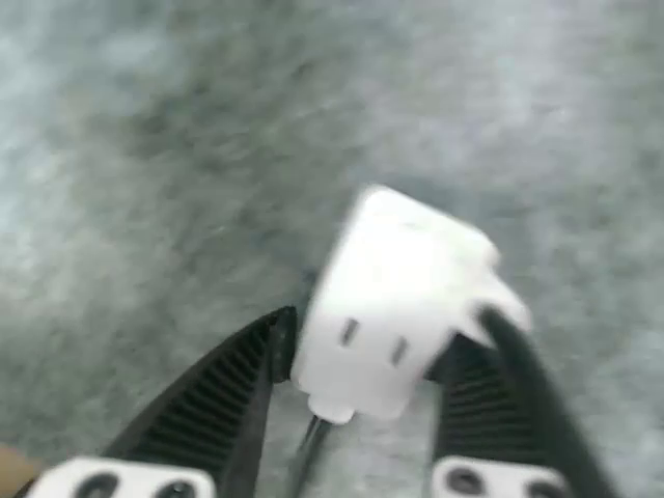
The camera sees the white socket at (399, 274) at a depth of 106 mm.
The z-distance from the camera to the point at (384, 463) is 142 mm.
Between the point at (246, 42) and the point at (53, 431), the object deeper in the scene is the point at (53, 431).
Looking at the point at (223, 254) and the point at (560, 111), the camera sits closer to the point at (560, 111).
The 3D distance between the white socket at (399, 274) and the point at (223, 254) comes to 56 mm.
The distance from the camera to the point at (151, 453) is 80 mm.
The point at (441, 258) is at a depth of 105 mm.
